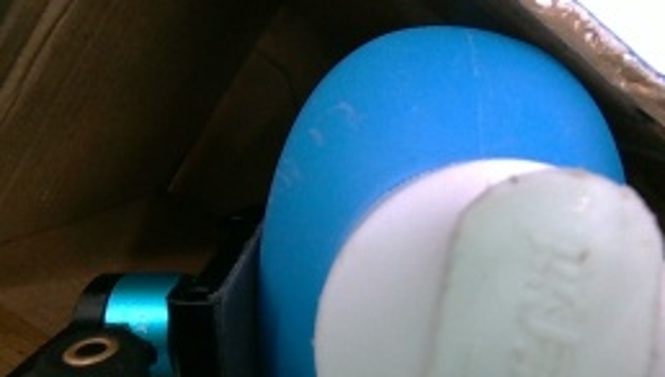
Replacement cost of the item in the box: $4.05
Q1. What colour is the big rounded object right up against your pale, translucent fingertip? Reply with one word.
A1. Blue

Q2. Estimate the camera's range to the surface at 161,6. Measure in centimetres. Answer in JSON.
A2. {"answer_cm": 14.1}

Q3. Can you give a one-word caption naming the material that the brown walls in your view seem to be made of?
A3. Cardboard

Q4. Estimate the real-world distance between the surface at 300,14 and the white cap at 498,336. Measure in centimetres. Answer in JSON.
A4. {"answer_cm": 21.2}

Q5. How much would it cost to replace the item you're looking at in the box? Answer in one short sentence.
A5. It would cost $4.05 to replace.

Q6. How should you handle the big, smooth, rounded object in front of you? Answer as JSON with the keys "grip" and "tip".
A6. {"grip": "firm but gentle", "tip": "hold it from both sides so the smooth, curved surface doesn't slip"}

